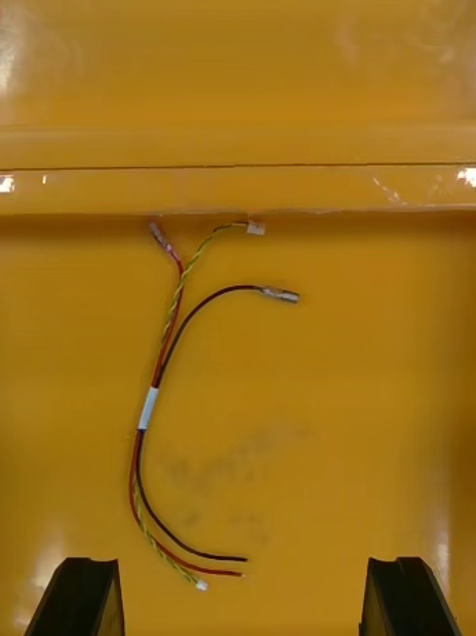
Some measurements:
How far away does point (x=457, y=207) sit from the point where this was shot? Looking through the camera, point (x=457, y=207) is about 19.6cm away.
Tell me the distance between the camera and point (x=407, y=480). The camera's distance to point (x=407, y=480) comes out to 28.6cm.
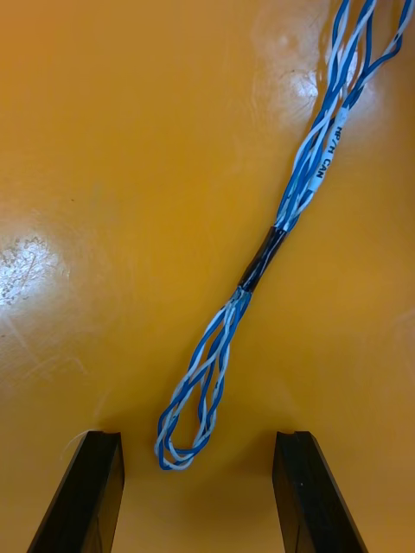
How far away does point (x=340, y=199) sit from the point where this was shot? Looking through the camera, point (x=340, y=199) is about 9.2cm away.
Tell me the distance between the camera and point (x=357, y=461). The camera's distance to point (x=357, y=461) comes out to 10.6cm.
